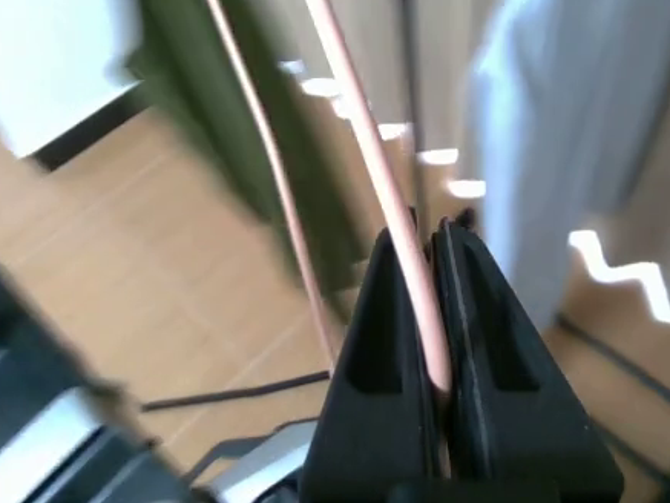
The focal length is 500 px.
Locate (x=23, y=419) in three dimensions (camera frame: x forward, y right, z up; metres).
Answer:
(0.420, -0.247, -0.135)

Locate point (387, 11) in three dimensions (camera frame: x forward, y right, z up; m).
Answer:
(1.119, 0.120, 0.543)

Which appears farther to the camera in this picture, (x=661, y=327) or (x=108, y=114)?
(x=108, y=114)

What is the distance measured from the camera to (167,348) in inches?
52.73

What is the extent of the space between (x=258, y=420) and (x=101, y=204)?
35.70 inches

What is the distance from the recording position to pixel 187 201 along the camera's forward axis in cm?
156.9

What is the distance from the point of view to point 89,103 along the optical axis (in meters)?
1.942

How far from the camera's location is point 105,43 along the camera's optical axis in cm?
187.9

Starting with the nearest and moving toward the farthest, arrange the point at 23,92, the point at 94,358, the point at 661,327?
the point at 661,327 → the point at 94,358 → the point at 23,92

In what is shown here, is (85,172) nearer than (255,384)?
No

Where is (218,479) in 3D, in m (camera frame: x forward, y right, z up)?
(0.830, -0.189, -0.375)

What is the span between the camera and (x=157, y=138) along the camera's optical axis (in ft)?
5.709

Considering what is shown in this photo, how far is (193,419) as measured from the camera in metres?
1.216

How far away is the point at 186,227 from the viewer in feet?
4.996

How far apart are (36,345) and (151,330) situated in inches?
37.50

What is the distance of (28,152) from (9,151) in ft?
0.221

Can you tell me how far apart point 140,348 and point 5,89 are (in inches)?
42.36

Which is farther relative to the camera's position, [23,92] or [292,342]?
[23,92]

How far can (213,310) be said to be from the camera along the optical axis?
53.56 inches

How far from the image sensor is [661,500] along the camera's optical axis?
2.956ft

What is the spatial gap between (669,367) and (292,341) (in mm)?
883

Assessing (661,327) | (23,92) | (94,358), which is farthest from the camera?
(23,92)

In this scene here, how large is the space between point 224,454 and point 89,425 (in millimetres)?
531
